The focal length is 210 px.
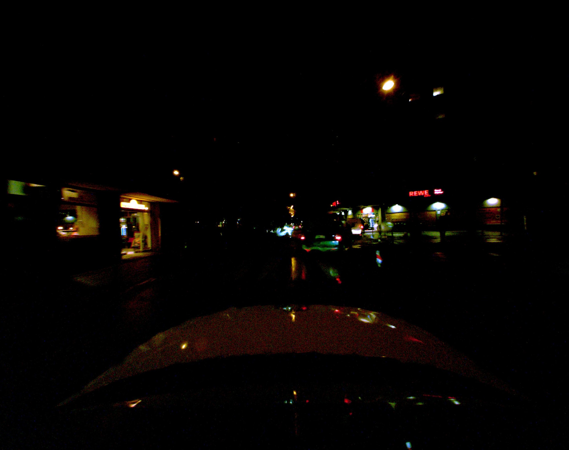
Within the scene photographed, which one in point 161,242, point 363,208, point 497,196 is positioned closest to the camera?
point 161,242

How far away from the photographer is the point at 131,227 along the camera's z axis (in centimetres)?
1165

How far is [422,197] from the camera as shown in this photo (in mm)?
25183

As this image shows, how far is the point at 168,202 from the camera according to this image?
1314 cm

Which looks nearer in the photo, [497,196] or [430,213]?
[497,196]

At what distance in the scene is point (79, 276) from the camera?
414 centimetres

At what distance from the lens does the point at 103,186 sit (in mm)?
7956

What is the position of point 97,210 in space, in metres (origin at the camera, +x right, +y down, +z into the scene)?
(-7.71, -0.52, 8.60)

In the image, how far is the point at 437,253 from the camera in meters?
8.43

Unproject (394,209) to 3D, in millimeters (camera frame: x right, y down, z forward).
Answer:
(13115, -1706, 26414)

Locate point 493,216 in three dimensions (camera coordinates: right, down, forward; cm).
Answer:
(2154, -79, 2234)

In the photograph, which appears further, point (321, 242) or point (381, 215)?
point (381, 215)

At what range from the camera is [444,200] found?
75.5 feet

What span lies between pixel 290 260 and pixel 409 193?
23.0 meters

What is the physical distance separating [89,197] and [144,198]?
2.93m

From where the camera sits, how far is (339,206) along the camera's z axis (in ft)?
98.4

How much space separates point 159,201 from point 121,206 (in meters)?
2.61

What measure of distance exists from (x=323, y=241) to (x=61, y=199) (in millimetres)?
9580

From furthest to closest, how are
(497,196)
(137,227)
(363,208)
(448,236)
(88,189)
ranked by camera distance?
1. (363,208)
2. (497,196)
3. (448,236)
4. (137,227)
5. (88,189)

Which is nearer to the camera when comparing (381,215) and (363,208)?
(381,215)

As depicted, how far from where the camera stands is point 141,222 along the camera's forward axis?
11867 millimetres

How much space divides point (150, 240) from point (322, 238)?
397 inches

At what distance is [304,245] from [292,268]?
243cm
